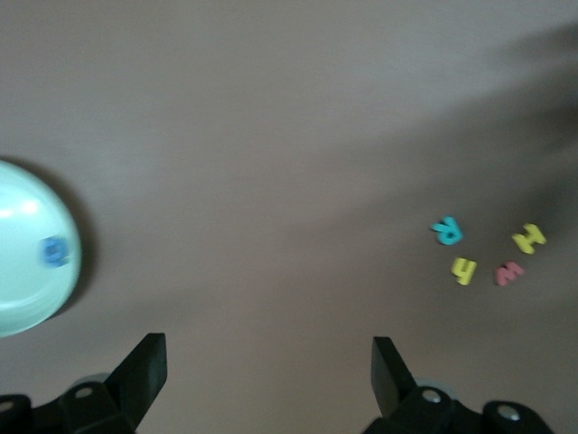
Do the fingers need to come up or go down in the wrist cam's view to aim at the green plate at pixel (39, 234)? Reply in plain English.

Judging by the wrist camera, the tool tip reaches alignment with the green plate by moving up.

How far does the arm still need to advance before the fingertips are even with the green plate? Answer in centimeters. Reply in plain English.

Moving straight along its axis, the tool tip reaches the level of the green plate after 23.0 centimeters.

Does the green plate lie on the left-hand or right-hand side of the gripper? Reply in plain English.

With the gripper as reference, the green plate sits to the left.

